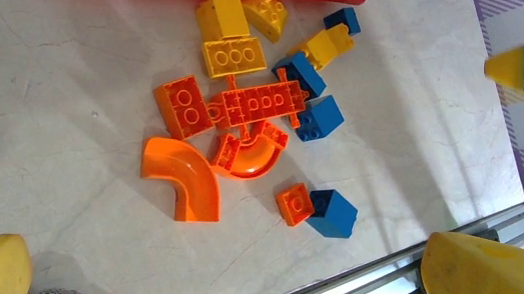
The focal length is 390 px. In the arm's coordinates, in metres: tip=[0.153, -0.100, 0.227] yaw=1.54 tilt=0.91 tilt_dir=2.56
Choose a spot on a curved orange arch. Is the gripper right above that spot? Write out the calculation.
Curved orange arch: pixel (172, 160)
Going straight down, the gripper lands at: (46, 235)
Gap right in the image ≈ 0.086 m
Gap up in the image ≈ 0.055 m
Image right, in the arm's axes = (cos(yaw), sin(yaw)) = (cos(1.54), sin(1.54)) = (0.031, 1.000)
Image up, in the arm's axes = (-sin(yaw), cos(yaw)) = (-1.000, 0.031)
Move = gap right * image right + gap up * image up = 0.086 * (0.031, 1.000) + 0.055 * (-1.000, 0.031) = (-0.052, 0.088) m
Target = tip + move = (0.153, -0.100) + (-0.052, 0.088) = (0.101, -0.012) m
Length of the move = sqrt((-0.052)^2 + 0.088^2) = 0.102 m
Lined up (within 0.02 m)? 0.102 >= 0.02, so no
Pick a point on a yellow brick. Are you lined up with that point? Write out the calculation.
Yellow brick: pixel (221, 20)
Going straight down, the gripper lands at: (46, 235)
Gap right in the image ≈ 0.120 m
Gap up in the image ≈ 0.180 m
Image right, in the arm's axes = (cos(yaw), sin(yaw)) = (cos(1.54), sin(1.54)) = (0.031, 1.000)
Image up, in the arm's axes = (-sin(yaw), cos(yaw)) = (-1.000, 0.031)
Move = gap right * image right + gap up * image up = 0.120 * (0.031, 1.000) + 0.180 * (-1.000, 0.031) = (-0.176, 0.126) m
Target = tip + move = (0.153, -0.100) + (-0.176, 0.126) = (-0.023, 0.026) m
Length of the move = sqrt((-0.176)^2 + 0.126^2) = 0.216 m
Lined up (within 0.02 m)? 0.216 >= 0.02, so no
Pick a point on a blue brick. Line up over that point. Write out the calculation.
Blue brick: pixel (298, 65)
Going straight down, the gripper lands at: (46, 235)
Gap right in the image ≈ 0.209 m
Gap up in the image ≈ 0.156 m
Image right, in the arm's axes = (cos(yaw), sin(yaw)) = (cos(1.54), sin(1.54)) = (0.031, 1.000)
Image up, in the arm's axes = (-sin(yaw), cos(yaw)) = (-1.000, 0.031)
Move = gap right * image right + gap up * image up = 0.209 * (0.031, 1.000) + 0.156 * (-1.000, 0.031) = (-0.150, 0.214) m
Target = tip + move = (0.153, -0.100) + (-0.150, 0.214) = (0.003, 0.114) m
Length of the move = sqrt((-0.150)^2 + 0.214^2) = 0.261 m
Lined up before the move (within 0.02 m)? 0.261 >= 0.02, so no
